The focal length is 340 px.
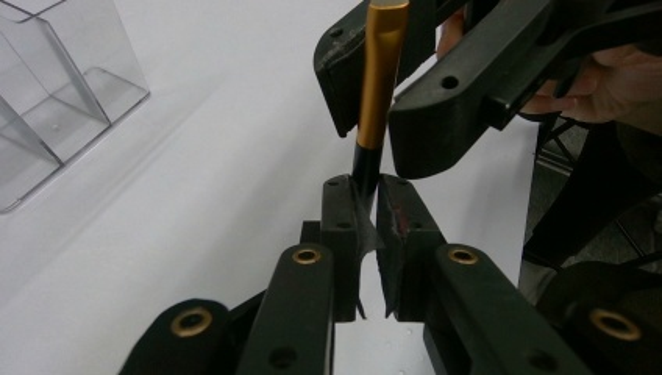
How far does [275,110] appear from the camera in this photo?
0.910 ft

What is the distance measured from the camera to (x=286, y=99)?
28.6cm

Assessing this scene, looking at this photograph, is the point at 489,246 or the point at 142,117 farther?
the point at 142,117

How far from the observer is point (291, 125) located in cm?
27.1

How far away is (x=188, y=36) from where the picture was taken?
0.312 meters

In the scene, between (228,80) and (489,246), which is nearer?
(489,246)

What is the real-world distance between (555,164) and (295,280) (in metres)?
1.179

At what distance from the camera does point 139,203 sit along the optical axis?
218mm

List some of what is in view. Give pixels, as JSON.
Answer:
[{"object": "brush", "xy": [367, 167]}]

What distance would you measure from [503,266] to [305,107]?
192 mm

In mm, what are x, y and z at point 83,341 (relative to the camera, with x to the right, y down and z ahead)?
(-128, 79, 173)

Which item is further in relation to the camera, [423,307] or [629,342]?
[423,307]

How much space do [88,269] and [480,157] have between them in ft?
0.935

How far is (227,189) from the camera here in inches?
9.14

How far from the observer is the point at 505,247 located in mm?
235

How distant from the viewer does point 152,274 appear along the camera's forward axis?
0.196m

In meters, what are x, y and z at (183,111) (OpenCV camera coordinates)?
(-0.115, -0.060, 0.264)

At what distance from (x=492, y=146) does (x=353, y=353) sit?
205mm
